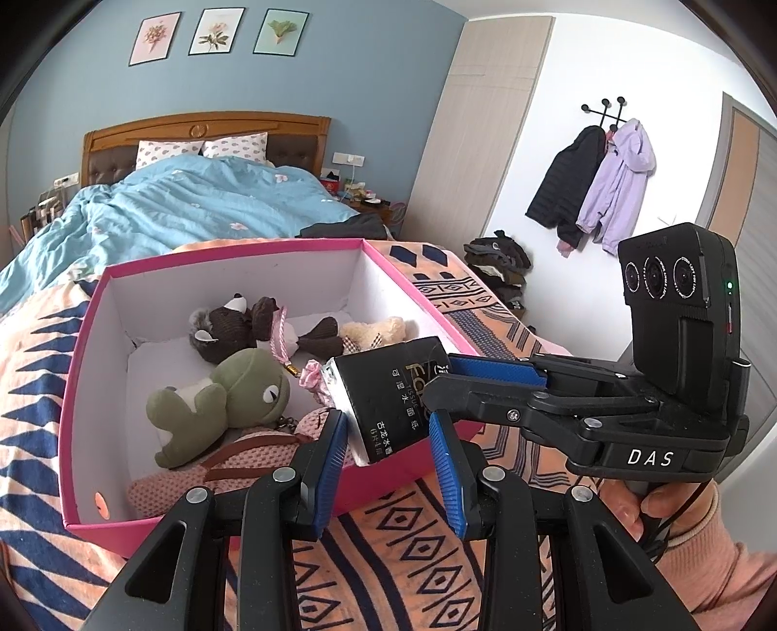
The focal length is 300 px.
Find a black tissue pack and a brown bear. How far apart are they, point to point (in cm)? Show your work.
Black tissue pack: pixel (389, 403), depth: about 12.0 cm
Brown bear: pixel (233, 325), depth: about 24.1 cm
Gap in the image plane: about 14.5 cm
Depth gap = 24.1 - 12.0 = 12.1 cm
Straight-line distance = sqrt(gap in the image plane^2 + depth gap^2) = sqrt(14.5^2 + 12.1^2) = 18.9 cm
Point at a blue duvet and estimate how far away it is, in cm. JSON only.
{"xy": [194, 204], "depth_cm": 84.9}
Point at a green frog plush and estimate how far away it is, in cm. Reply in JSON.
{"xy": [233, 389], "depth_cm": 19.1}
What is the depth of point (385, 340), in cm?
27.0
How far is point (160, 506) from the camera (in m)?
0.13
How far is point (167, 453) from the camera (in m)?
0.16
